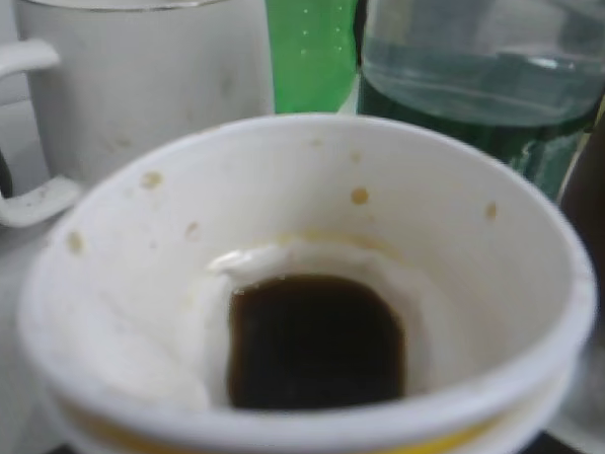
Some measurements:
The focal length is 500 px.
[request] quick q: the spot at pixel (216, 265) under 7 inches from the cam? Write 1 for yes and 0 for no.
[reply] 1
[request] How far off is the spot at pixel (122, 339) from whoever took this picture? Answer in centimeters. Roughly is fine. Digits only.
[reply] 7
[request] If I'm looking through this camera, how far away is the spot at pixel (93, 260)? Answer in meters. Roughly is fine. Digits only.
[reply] 0.07
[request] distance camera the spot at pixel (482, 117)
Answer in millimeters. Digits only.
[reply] 108
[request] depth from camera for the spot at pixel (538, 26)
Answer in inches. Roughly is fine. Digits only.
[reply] 4
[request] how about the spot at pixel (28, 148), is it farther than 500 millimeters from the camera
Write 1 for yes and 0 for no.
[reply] 0
